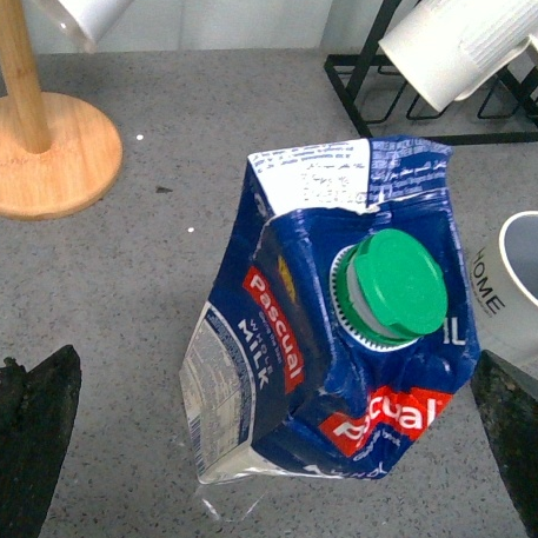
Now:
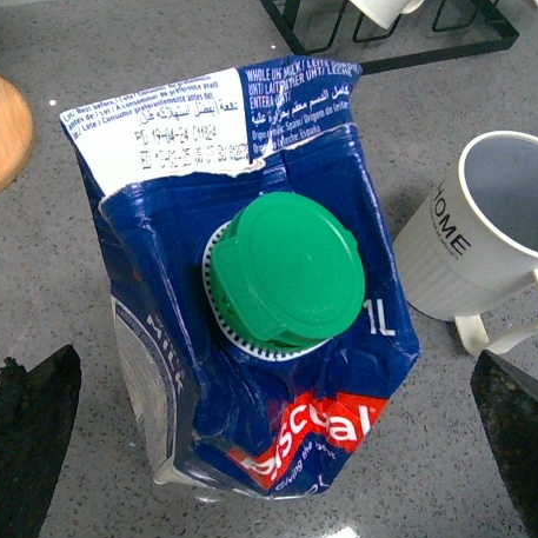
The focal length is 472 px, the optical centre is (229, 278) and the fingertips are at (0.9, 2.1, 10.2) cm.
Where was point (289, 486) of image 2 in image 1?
[361, 462]
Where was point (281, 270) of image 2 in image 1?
[395, 282]
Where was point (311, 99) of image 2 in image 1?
[416, 167]
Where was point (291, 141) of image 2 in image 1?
[397, 195]
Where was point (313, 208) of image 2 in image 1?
[415, 244]
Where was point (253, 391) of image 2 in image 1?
[358, 370]
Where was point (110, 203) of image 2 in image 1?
[280, 220]
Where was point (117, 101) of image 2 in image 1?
[288, 151]
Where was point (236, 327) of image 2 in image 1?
[354, 320]
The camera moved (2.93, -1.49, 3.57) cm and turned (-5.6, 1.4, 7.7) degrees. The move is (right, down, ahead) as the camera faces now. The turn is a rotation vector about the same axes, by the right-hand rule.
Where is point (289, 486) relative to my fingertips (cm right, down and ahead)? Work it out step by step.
In image 1: (361, 462)
Lens distortion: small
Corrected for the turn = (361, 462) rotated by (5.6, -1.4, -7.7) degrees = (364, 392)
Disparity in y = 392 − 486 = -94 px
Pixels from centre = 392 − 278 = 114 px
Depth = (focal length × move down − pixels from centre × move ahead) ÷ disparity = (472 × (-1.49) − 114 × 3.57) ÷ (-94) = (-703.28 − 406.98) ÷ (-94) = -1110.26 ÷ (-94) = 11.8 cm
Right of the camera = (x − centre x) × depth ÷ focal length = (289 − 229) × 11.8 ÷ 472 = 1.5 cm
Down from the camera = (y − centre y) × depth ÷ focal length = (486 − 278) × 11.8 ÷ 472 = 5.2 cm
Offset = (right, down, depth) − fingertips = (1.5, 5.2, 11.8) − (0.9, 2.1, 10.2) = (0.6, 3.1, 1.6) cm
Between the fingers? no
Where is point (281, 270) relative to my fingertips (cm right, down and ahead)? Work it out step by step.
In image 1: (395, 282)
Lens distortion: small
Corrected for the turn = (395, 282) rotated by (5.6, -1.4, -7.7) degrees = (379, 215)
Disparity in x = 379 − 281 = 98 px
Pixels from centre = 379 − 229 = 150 px
Depth = (focal length × move right − pixels from centre × move ahead) ÷ disparity = (472 × 2.93 − 150 × 3.57) ÷ 98 = (1382.96 − 535.5) ÷ 98 = 847.46 ÷ 98 = 8.6 cm
Right of the camera = (x − centre x) × depth ÷ focal length = (281 − 229) × 8.6 ÷ 472 = 0.9 cm
Down from the camera = (y − centre y) × depth ÷ focal length = (270 − 278) × 8.6 ÷ 472 = -0.1 cm
Offset = (right, down, depth) − fingertips = (0.9, -0.1, 8.6) − (0.9, 2.1, 10.2) = (0.0, -2.2, -1.6) cm
Between the fingers? no
